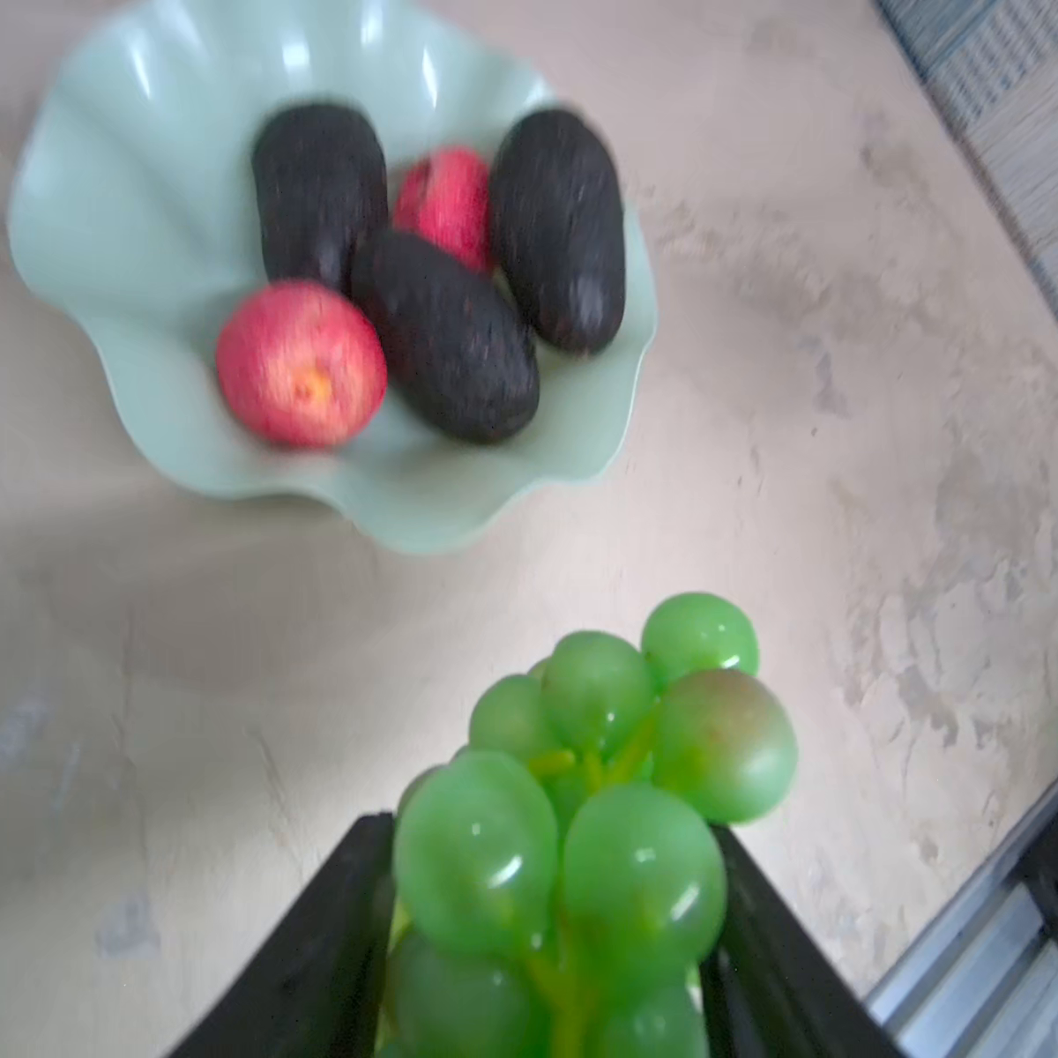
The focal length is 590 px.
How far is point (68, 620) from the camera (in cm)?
20.4
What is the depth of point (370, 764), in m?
0.224
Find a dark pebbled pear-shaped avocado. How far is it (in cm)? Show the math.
Pixel: (321, 192)
Edges: (257, 202), (386, 194)
Apparent size = sqrt((386 - 257)^2 + (202 - 194)^2) = 129 px
True size ≈ 5.1 cm
Depth = focal length * true size / apparent size = 590 * 5.1 / 129 = 23.3 cm
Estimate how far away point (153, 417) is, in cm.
17.7
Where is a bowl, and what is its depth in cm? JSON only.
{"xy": [133, 226], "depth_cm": 20.9}
